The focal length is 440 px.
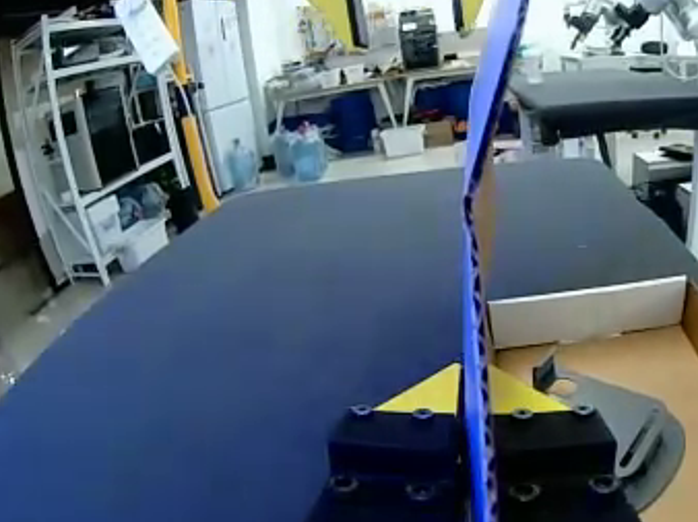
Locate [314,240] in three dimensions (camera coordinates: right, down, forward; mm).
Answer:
(-42, -24, 533)

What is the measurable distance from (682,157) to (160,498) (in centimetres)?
231.2

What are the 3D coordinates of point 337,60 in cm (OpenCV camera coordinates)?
(-21.9, -220.8, 454.2)

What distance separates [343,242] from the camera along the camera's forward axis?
50.6 cm

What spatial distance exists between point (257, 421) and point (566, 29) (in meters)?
4.820

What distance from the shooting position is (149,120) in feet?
11.067

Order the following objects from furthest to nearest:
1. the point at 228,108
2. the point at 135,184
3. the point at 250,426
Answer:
1. the point at 228,108
2. the point at 135,184
3. the point at 250,426

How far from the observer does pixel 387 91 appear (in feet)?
13.982

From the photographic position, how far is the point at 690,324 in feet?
0.696

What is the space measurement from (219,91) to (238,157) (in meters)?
0.696

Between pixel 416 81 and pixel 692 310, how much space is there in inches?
174.93

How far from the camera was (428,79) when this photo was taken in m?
4.160

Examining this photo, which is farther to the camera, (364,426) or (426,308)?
(426,308)

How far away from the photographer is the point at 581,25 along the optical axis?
1.629m

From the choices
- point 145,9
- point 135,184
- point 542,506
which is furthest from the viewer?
point 135,184

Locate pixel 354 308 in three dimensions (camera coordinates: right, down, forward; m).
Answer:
(0.004, 0.040, 0.374)

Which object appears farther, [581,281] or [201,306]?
[201,306]

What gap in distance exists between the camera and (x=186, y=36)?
3535 millimetres

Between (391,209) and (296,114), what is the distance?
4428 millimetres

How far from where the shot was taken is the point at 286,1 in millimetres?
4507

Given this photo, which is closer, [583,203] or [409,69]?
[583,203]

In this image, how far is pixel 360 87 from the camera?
4.214 m

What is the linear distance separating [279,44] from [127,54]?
88.19 inches
